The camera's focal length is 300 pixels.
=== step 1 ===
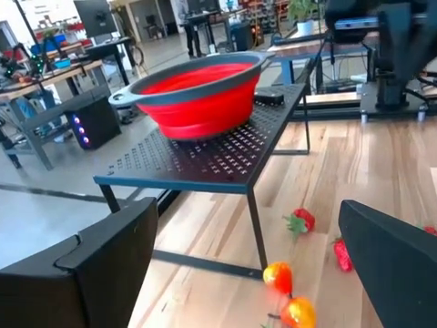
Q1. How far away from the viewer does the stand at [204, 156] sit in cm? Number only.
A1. 36.5

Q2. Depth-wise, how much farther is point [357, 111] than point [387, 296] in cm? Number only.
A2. 58.4

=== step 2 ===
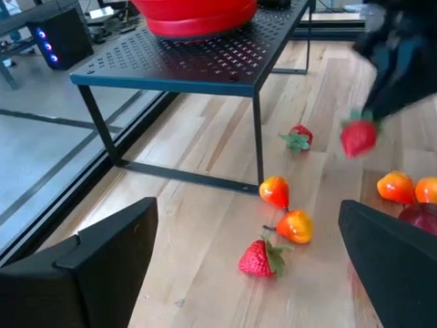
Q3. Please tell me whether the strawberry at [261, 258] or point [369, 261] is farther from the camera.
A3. strawberry at [261, 258]

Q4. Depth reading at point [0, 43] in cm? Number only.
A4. 305.1

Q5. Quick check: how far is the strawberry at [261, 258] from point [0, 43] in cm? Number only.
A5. 383.5

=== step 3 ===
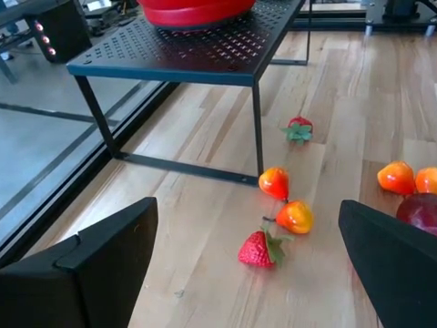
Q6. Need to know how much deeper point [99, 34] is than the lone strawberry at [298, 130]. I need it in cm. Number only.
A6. 309.0

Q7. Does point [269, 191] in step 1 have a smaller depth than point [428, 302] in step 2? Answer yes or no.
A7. no

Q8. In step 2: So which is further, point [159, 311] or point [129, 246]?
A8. point [159, 311]

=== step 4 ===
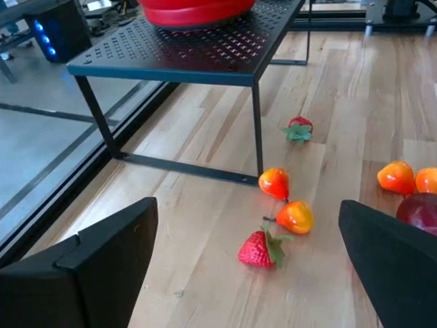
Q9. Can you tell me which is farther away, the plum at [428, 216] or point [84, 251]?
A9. plum at [428, 216]

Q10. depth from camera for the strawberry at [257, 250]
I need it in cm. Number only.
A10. 25.3

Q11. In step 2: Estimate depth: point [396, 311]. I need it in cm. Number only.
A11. 7.7

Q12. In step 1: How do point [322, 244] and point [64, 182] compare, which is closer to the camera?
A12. point [322, 244]

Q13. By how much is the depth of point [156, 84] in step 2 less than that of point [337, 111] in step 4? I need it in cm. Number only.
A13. 12.6

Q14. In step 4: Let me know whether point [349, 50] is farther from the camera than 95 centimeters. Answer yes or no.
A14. no

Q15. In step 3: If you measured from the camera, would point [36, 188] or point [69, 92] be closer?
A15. point [36, 188]

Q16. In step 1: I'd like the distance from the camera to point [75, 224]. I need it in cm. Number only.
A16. 208.7

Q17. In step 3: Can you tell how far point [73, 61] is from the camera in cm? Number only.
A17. 33.3

